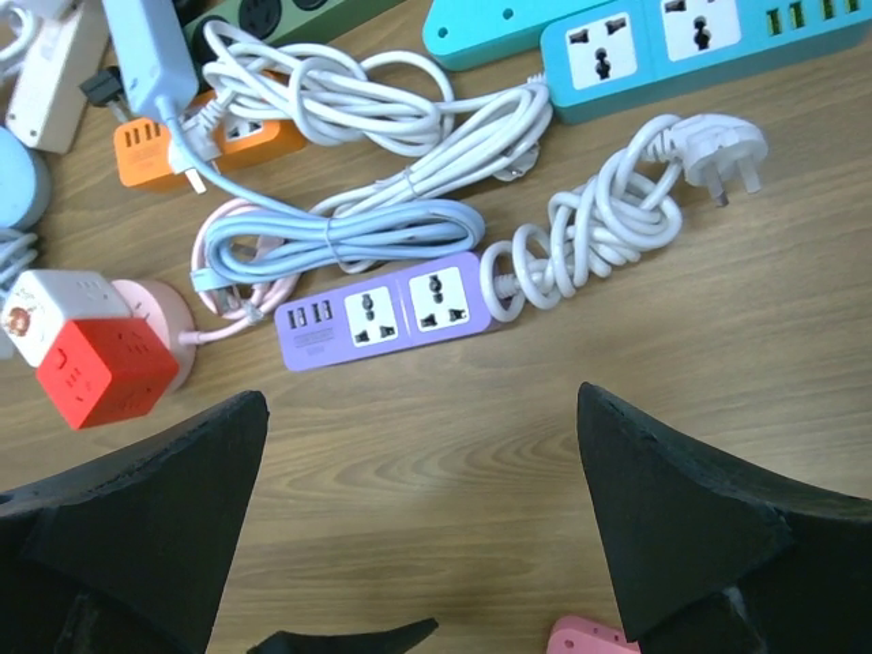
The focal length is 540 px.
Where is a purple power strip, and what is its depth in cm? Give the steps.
Position in the image: (383, 308)
Edge pixels: (374, 279), (390, 351)
Apparent span = sqrt((390 - 374)**2 + (351 - 279)**2) = 74 px
True span ~ 4.7 cm
Distance from the camera = focal length * true span / apparent span = 540 * 4.7 / 74 = 34.3 cm
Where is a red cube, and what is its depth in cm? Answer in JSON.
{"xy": [102, 372], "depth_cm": 36.4}
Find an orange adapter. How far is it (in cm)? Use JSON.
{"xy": [243, 147], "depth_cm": 38.2}
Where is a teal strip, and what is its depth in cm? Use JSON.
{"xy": [642, 40], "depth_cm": 28.3}
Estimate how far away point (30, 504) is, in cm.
7.8
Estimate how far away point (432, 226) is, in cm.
30.6
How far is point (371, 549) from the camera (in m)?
0.398
